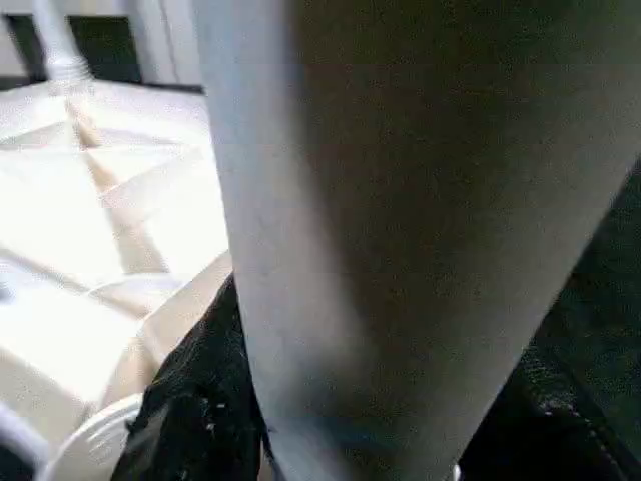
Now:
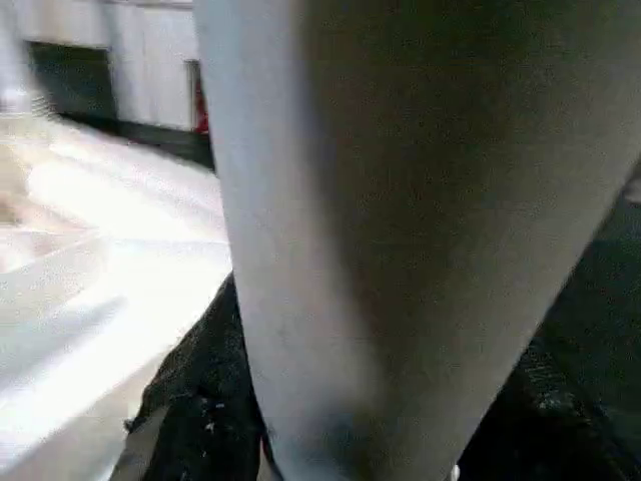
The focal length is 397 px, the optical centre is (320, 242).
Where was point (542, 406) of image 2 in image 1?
on the gripper
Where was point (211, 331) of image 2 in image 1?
on the gripper
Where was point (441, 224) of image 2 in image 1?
on the gripper
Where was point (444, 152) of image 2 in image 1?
on the gripper
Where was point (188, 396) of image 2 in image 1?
on the gripper
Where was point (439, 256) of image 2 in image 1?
on the gripper
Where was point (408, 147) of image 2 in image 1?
on the gripper
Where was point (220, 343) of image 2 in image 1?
on the gripper
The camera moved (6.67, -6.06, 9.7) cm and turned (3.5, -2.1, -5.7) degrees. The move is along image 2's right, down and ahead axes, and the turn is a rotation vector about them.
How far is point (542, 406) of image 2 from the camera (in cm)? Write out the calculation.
In image 1: it moves with the camera, so can't triangulate
Depth: about 6.6 cm
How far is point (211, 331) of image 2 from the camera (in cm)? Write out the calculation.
In image 1: it moves with the camera, so can't triangulate
Depth: about 7.6 cm
